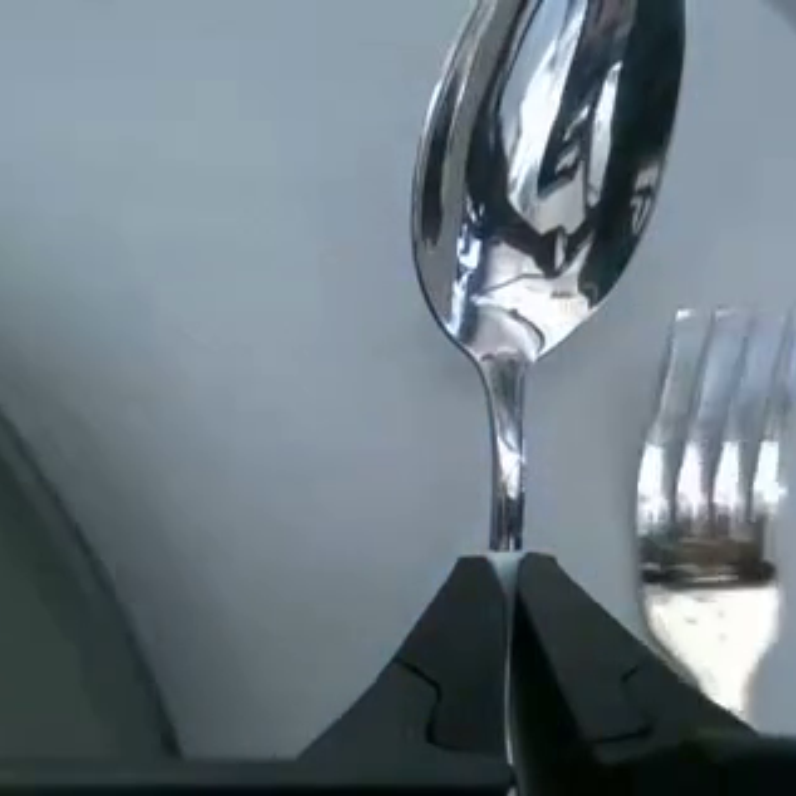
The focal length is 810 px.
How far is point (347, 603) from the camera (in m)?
0.114
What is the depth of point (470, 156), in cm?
10.3
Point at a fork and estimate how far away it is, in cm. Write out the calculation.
Location: (711, 488)
Opposite edges: (639, 509), (775, 516)
Size in pixels = √((775 - 639)² + (516 - 509)²) = 136 px
Physical size ≈ 1.9 cm
Distance from the camera = focal length × physical size / size in pixels = 810 × 1.9 / 136 = 11.3 cm
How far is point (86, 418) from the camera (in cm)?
11.7
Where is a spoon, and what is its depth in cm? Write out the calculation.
Location: (551, 121)
Opposite edges: (412, 234), (612, 281)
Size in pixels = √((612 - 412)² + (281 - 234)²) = 205 px
Physical size ≈ 2.7 cm
Distance from the camera = focal length × physical size / size in pixels = 810 × 2.7 / 205 = 10.7 cm
